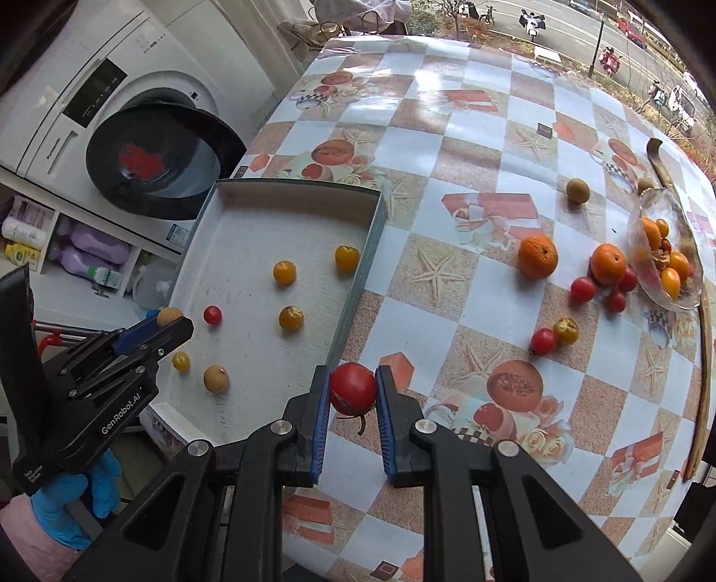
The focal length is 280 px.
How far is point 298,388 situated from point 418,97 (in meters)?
0.36

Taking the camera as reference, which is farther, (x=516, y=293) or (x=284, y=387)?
(x=284, y=387)

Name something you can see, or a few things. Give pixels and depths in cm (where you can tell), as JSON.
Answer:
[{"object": "red cherry tomato", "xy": [353, 387], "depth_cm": 10.9}, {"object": "longan", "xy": [578, 190]}, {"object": "glass bowl", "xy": [645, 215]}]

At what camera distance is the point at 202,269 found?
299 millimetres

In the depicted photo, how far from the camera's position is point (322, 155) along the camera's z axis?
0.29m

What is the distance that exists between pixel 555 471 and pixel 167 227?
1126mm

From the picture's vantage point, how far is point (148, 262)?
827 millimetres

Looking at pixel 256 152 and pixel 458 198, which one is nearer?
pixel 458 198

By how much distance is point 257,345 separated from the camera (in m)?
0.26

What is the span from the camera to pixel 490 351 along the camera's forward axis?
20.2 cm

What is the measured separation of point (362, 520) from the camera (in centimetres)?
19.9

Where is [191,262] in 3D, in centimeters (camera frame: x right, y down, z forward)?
(-19.0, -5.2, 28.7)

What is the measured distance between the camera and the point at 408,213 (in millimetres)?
244

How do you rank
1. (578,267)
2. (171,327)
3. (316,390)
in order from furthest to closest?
(578,267) > (171,327) > (316,390)

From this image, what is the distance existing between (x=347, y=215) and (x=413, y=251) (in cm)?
7.4

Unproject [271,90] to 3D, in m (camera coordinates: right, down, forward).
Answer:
(-0.407, -1.104, 1.051)

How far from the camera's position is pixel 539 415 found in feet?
0.58

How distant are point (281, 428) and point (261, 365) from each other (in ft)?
0.62
